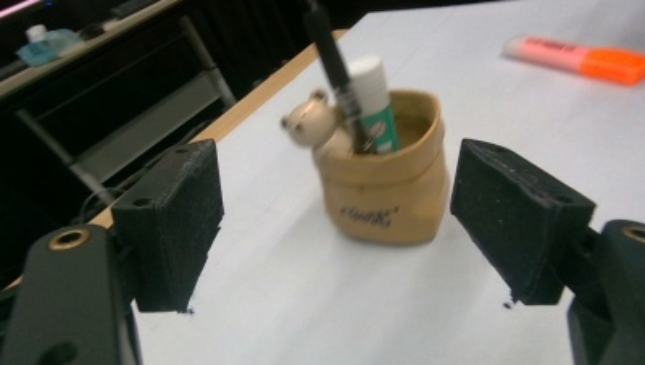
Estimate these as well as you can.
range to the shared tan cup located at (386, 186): 19.0 cm
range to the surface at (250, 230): 28.7 cm
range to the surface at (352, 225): 22.4 cm
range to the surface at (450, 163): 26.8 cm
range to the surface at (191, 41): 161.6 cm
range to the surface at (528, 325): 16.9 cm
